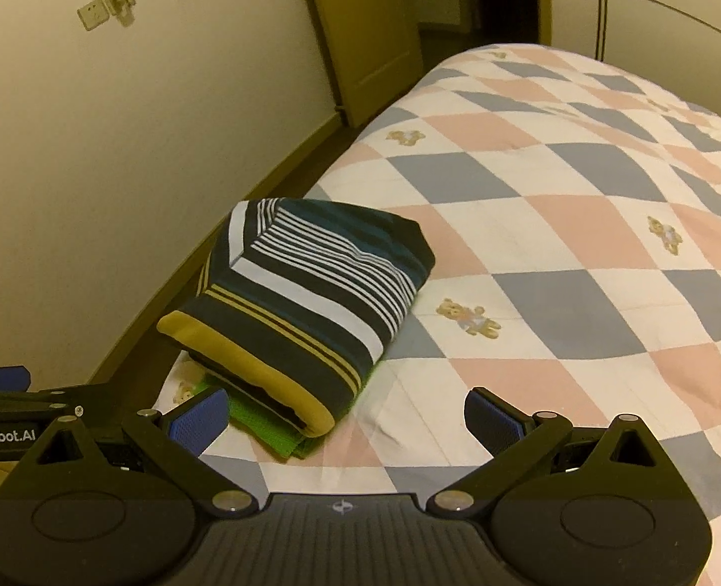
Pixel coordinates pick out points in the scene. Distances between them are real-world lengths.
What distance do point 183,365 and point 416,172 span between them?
1.534 ft

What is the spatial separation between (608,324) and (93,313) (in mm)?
1428

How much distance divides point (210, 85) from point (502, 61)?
0.98 m

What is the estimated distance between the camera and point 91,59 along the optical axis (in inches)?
28.52

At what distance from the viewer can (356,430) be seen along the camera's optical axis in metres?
0.38

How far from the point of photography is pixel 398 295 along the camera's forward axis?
0.39 m

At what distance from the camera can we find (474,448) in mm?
350

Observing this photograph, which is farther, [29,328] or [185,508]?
[29,328]

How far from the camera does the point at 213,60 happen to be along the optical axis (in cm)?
108.6

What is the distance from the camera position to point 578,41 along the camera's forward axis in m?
1.35

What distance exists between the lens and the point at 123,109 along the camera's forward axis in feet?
2.95

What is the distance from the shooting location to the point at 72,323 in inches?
39.78

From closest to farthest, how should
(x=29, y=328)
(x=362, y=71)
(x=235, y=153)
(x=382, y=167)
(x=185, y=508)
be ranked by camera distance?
(x=185, y=508)
(x=382, y=167)
(x=29, y=328)
(x=235, y=153)
(x=362, y=71)

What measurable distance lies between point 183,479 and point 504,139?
0.68m

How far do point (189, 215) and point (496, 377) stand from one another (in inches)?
50.11

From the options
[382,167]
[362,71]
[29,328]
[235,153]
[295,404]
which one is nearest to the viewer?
[295,404]

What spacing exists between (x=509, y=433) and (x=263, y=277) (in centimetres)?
33.7

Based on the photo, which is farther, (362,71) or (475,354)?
(362,71)

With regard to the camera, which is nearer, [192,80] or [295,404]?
[295,404]

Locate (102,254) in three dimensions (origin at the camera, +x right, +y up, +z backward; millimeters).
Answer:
(-868, 137, -1044)

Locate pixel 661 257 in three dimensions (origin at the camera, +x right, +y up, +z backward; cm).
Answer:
(45.9, 5.8, -43.1)

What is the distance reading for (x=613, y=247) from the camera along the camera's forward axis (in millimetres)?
450

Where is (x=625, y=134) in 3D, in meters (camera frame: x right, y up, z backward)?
(0.551, 0.333, -0.580)
